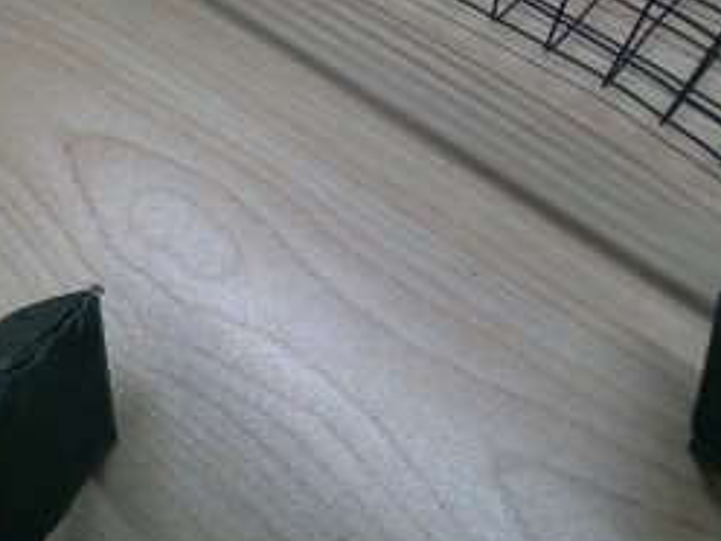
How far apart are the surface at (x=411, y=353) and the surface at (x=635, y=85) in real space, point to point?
7.6 centimeters

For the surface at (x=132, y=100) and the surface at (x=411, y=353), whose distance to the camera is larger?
The surface at (x=132, y=100)

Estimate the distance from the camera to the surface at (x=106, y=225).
11.3 centimeters

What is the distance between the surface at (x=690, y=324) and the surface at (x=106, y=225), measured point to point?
10.3 centimeters

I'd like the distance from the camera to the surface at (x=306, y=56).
13.3 centimeters

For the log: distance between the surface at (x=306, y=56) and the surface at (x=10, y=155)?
6.2 centimeters

